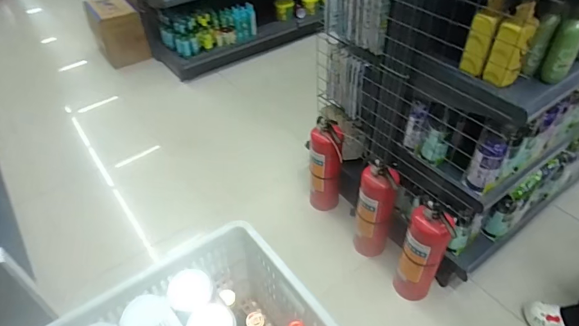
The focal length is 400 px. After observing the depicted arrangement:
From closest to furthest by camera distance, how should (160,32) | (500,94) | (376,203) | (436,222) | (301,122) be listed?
(500,94), (436,222), (376,203), (160,32), (301,122)

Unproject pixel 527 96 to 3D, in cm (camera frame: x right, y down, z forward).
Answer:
(59.6, -16.7, 99.7)

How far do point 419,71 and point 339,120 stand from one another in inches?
19.54

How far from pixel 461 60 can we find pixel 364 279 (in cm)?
93.8

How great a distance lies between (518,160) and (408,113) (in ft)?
1.15

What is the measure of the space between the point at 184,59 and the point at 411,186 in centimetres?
167.4

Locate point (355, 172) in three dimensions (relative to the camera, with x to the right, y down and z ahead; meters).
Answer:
(0.277, 0.039, 1.674)

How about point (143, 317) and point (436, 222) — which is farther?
point (436, 222)

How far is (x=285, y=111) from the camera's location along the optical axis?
2811 mm

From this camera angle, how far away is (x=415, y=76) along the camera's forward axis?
3.837 feet

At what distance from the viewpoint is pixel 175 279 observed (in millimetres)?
558

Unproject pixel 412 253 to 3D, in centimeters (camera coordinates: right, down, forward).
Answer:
(39.9, 29.2, 128.9)

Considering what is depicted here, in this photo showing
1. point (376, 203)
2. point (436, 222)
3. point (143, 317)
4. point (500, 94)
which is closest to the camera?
point (143, 317)

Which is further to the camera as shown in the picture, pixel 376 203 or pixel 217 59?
pixel 217 59

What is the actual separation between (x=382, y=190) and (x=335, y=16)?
62.2cm

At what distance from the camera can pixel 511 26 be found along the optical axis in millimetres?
909

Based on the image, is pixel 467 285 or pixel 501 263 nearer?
pixel 467 285

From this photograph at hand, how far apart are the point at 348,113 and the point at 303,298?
1.01 metres

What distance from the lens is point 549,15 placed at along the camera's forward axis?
94.9cm

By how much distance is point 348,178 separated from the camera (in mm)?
1702

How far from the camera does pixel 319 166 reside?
5.243ft

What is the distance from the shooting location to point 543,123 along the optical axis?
3.904 feet

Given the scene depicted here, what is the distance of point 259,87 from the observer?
2.78 meters
